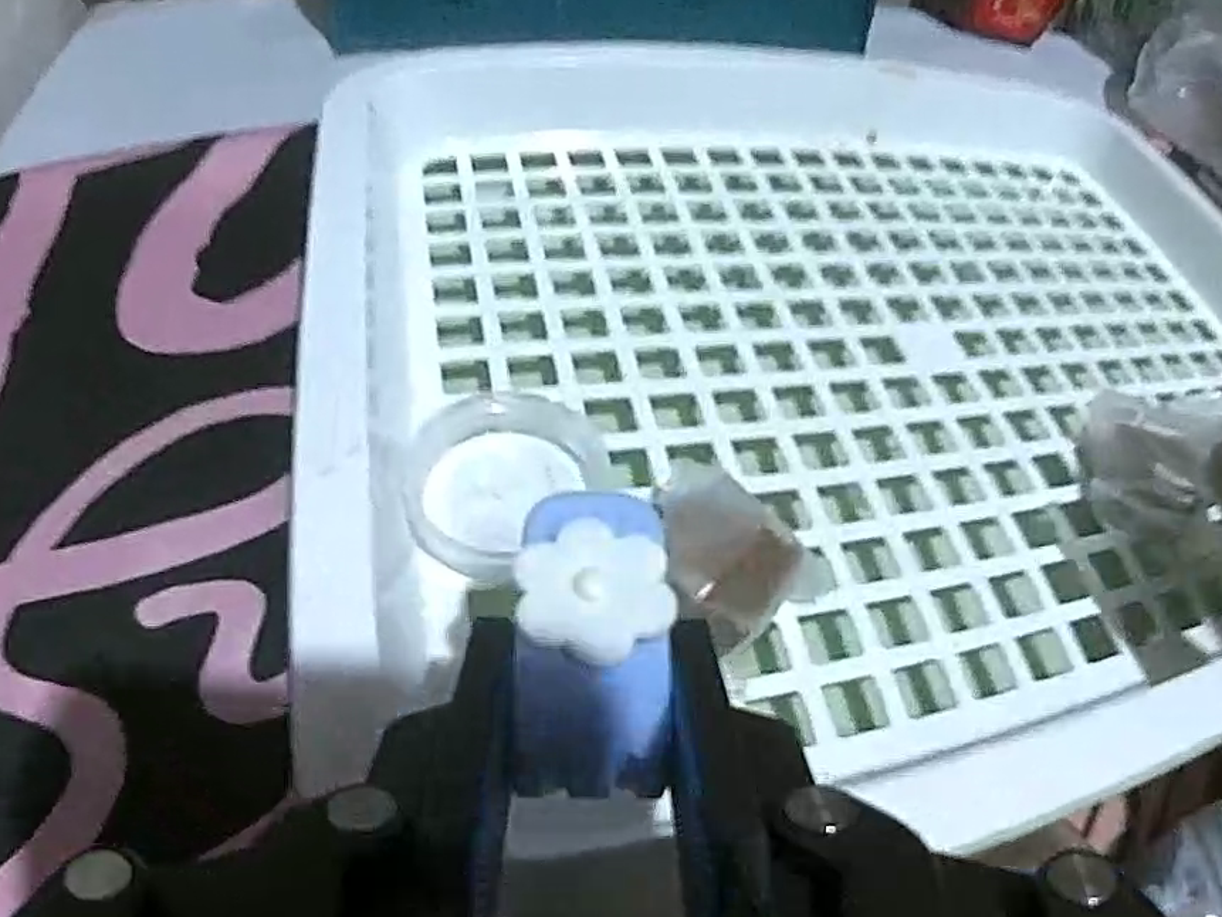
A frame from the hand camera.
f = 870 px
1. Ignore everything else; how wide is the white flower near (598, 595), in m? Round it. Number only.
0.02
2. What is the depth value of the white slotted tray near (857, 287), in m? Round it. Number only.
0.24
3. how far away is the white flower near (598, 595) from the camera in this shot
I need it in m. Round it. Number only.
0.11
